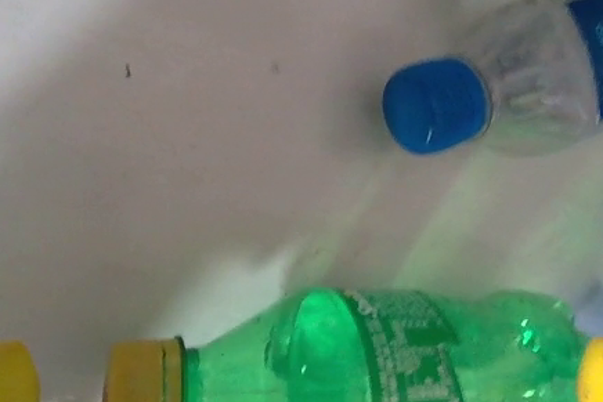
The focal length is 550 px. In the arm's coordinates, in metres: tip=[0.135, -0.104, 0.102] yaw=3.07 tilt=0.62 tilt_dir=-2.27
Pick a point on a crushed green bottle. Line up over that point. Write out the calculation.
Crushed green bottle: pixel (368, 394)
Spot straight below the gripper: (196, 282)
Offset right in the image ≈ 0.032 m
Offset up in the image ≈ -0.021 m
Image right, in the arm's axes = (cos(yaw), sin(yaw)) = (cos(3.07), sin(3.07)) = (-0.997, 0.072)
Image up, in the arm's axes = (-sin(yaw), cos(yaw)) = (-0.072, -0.997)
Move = offset right * image right + offset up * image up = 0.032 * (-0.997, 0.072) + (-0.021) * (-0.072, -0.997) = (-0.030, 0.023) m
Goal = tip + move = (0.135, -0.104) + (-0.030, 0.023) = (0.105, -0.081) m
Distance to move = sqrt((-0.030)^2 + 0.023^2) = 0.038 m
Lined up already (within 0.02 m)? 0.038 >= 0.02, so no
